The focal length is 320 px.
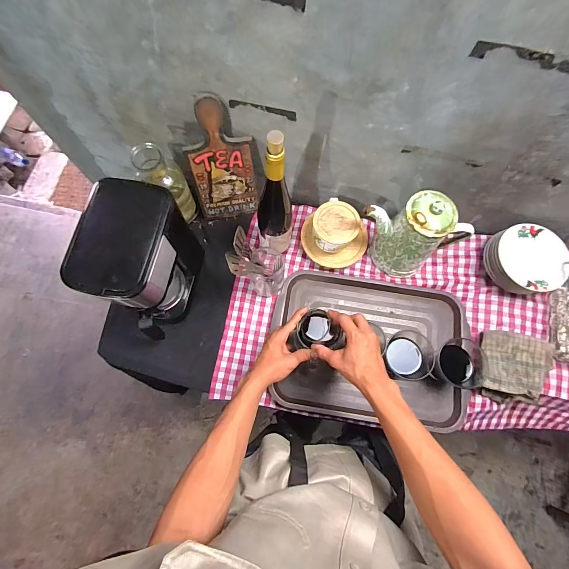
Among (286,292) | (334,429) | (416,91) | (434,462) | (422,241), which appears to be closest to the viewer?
(434,462)

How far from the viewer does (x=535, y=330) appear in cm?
70.3

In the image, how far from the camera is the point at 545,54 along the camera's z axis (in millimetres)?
399

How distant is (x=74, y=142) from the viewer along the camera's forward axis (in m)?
0.80

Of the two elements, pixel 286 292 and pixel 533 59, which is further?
pixel 286 292

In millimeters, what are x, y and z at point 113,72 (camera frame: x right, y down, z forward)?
(-301, -374, 564)

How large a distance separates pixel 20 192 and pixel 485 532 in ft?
7.53

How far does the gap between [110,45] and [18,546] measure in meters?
1.51

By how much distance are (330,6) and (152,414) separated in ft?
4.41

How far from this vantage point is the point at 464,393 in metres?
0.67

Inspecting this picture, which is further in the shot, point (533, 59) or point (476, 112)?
point (476, 112)

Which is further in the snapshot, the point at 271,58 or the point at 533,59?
the point at 271,58

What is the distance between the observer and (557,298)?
70.0cm

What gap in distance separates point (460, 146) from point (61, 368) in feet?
4.98

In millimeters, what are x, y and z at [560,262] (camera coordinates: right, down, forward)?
(578, -46, 672)

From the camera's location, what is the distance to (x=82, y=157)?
84.1 cm

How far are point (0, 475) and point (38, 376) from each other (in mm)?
343

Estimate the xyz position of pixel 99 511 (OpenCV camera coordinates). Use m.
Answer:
(-0.648, 0.797, 1.125)

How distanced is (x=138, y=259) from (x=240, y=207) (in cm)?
33.5

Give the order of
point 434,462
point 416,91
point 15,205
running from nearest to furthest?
point 434,462
point 416,91
point 15,205

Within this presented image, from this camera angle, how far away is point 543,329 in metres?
0.70

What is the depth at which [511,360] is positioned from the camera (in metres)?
0.67

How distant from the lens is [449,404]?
2.231ft
